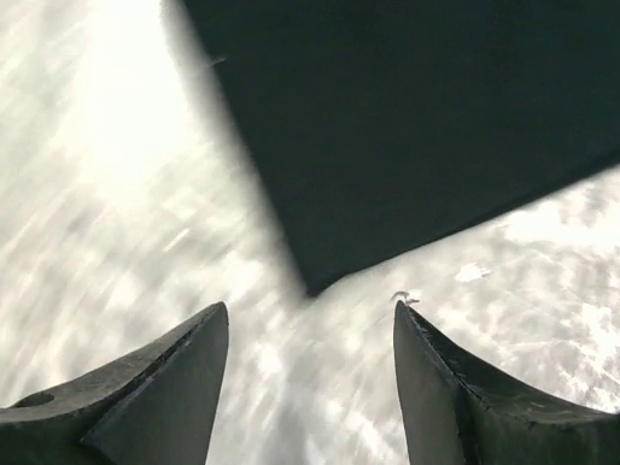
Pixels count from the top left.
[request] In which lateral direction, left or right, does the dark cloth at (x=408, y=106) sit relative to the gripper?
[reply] Right.
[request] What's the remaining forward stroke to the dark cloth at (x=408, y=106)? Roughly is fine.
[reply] Around 5 inches.
